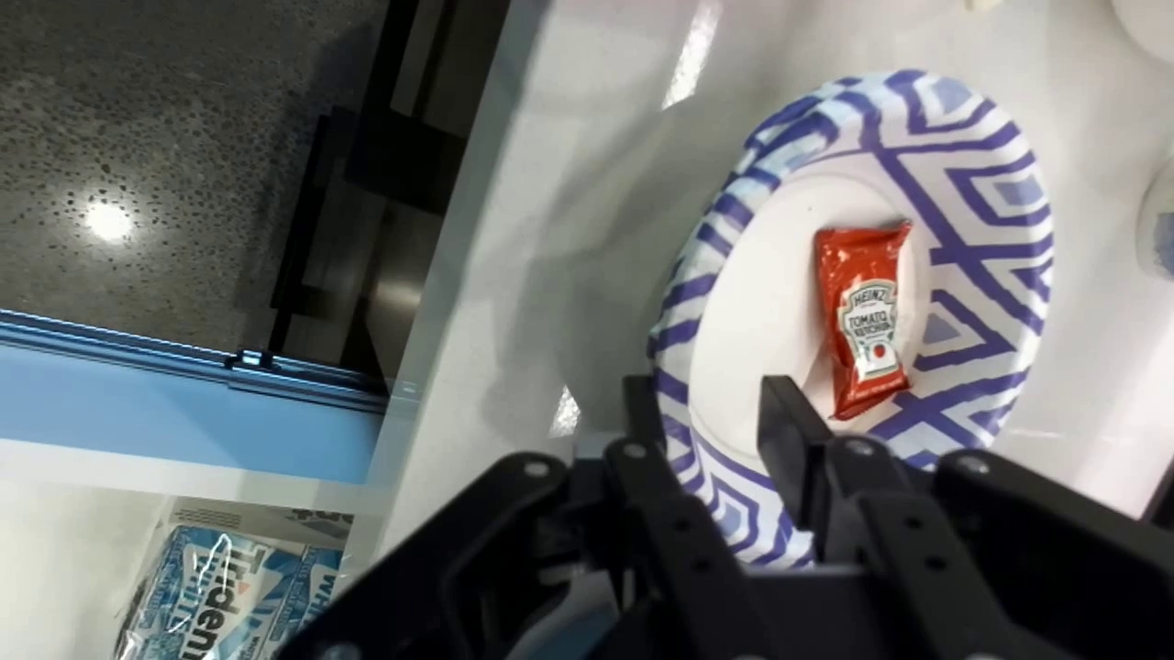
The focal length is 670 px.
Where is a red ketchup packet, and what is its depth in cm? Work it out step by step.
Pixel: (854, 250)
Edges: (862, 229), (875, 404)
Size in the image = √((875 − 862)² + (404 − 229)²) = 175 px
Actual size ≈ 6.0 cm
Distance from the camera = focal length × actual size ÷ size in the image = 670 × 6.0 ÷ 175 = 23.0 cm
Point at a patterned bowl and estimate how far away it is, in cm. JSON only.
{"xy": [891, 148], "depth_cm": 18.6}
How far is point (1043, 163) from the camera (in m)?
0.252
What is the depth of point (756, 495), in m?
0.214
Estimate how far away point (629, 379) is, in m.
0.162
